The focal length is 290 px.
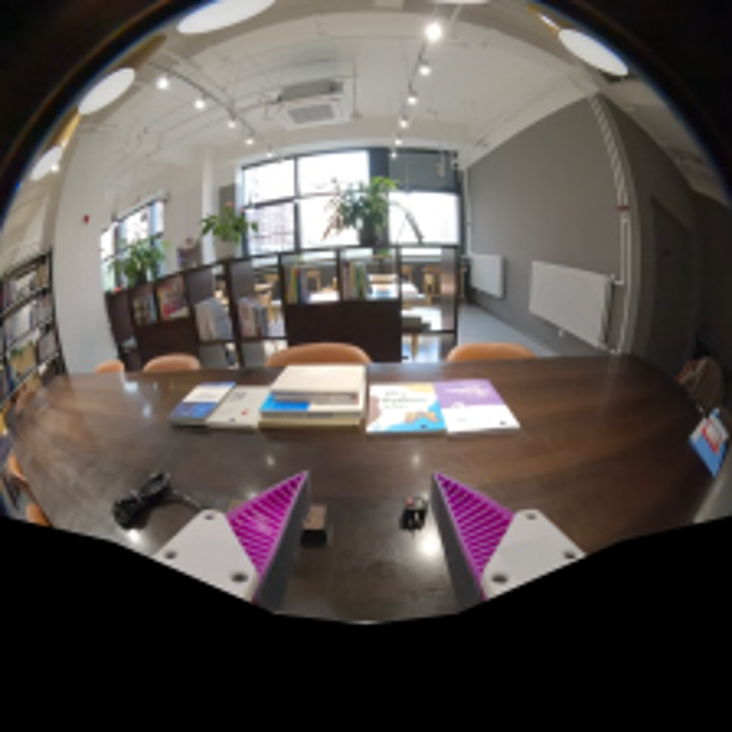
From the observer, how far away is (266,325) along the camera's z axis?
203.6 cm

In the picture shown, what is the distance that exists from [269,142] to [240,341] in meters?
5.209

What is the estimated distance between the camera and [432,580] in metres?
0.327

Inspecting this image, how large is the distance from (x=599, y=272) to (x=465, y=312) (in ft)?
10.965

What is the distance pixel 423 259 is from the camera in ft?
18.433

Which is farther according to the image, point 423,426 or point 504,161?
point 504,161

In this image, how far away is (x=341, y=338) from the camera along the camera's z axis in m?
1.907

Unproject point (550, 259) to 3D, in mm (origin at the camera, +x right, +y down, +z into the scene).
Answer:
(2345, -1342, 2902)

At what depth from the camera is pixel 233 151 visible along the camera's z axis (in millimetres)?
4459

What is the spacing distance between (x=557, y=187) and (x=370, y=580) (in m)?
3.891

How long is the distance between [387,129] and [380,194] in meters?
4.349

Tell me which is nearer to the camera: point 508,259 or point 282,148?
point 508,259

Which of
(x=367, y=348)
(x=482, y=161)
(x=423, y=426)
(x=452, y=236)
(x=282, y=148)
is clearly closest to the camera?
(x=423, y=426)

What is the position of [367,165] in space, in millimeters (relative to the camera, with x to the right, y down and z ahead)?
(23, -4382, 5147)

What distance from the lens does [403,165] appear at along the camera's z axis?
5083mm

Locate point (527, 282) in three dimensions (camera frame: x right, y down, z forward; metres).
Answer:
(2.357, -1.206, 3.585)

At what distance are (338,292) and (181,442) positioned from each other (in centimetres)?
141.3

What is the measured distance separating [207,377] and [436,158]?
21.147 feet

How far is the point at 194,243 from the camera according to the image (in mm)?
5156

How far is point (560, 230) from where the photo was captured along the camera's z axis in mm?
2530

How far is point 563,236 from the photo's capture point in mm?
2501

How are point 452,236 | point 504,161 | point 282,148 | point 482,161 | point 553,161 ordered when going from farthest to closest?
point 452,236 → point 282,148 → point 482,161 → point 504,161 → point 553,161

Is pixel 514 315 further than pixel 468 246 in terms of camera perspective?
No
